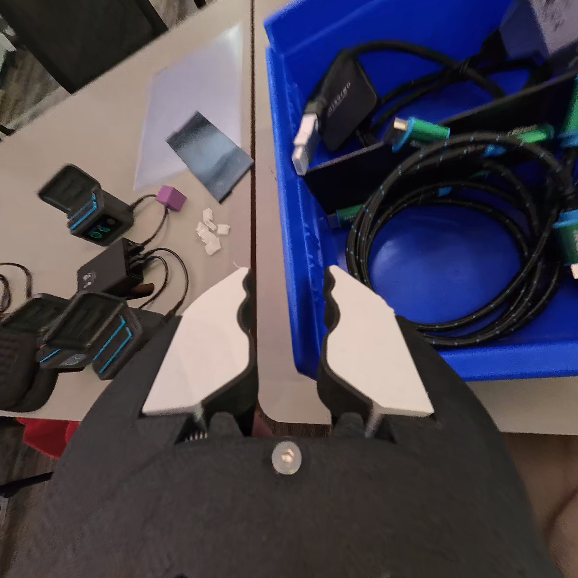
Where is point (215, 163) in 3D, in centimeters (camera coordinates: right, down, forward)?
(-10.7, -18.4, 35.4)

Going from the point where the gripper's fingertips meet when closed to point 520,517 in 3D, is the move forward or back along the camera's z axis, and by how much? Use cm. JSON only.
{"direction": "back", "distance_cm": 9.8}

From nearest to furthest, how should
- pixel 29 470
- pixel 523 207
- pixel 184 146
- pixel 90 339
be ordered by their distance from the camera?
pixel 523 207 < pixel 90 339 < pixel 184 146 < pixel 29 470

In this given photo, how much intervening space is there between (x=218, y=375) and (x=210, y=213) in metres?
0.304

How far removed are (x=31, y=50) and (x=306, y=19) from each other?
1144 mm

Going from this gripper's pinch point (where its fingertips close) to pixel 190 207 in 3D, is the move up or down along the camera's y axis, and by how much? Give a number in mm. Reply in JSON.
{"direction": "up", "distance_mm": 108}

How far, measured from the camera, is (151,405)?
0.062 metres

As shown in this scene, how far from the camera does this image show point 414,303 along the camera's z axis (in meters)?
0.198

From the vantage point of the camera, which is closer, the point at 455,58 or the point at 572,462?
the point at 572,462

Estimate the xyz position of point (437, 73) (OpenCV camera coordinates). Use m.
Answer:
(0.137, -0.199, 0.224)

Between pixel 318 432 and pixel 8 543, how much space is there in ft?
6.159

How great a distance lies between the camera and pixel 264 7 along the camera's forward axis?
0.392m

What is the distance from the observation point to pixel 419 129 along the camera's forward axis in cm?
14.2

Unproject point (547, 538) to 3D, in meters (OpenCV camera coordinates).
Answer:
(0.181, 0.174, 0.170)

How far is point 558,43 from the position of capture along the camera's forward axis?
14.5cm

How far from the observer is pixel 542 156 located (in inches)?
5.35

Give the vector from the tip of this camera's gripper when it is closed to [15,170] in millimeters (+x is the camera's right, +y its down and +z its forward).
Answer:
(-728, -306, 502)

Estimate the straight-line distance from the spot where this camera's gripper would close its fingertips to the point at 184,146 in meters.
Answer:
0.374

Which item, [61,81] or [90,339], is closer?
[90,339]

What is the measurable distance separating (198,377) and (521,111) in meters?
0.216

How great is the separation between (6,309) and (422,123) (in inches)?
28.48

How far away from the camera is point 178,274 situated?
12.85 inches

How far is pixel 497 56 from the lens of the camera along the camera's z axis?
19.6 centimetres

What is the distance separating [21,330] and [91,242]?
15.1 cm

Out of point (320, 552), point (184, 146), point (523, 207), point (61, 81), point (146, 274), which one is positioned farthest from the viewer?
point (61, 81)

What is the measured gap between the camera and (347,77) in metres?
0.212

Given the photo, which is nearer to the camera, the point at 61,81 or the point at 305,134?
the point at 305,134
